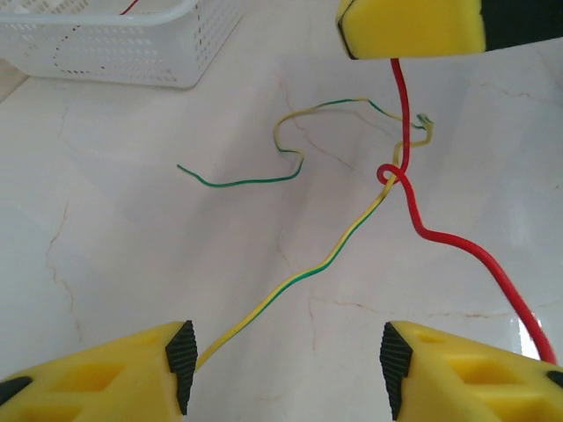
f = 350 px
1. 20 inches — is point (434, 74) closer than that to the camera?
yes
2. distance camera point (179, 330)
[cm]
Roughly 8.5 centimetres from the viewpoint.
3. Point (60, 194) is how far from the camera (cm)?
Around 34.7 centimetres.
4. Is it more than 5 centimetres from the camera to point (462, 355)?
yes
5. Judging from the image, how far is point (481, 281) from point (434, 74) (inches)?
The distance is about 9.5 inches.
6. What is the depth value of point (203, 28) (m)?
About 0.378 metres from the camera.
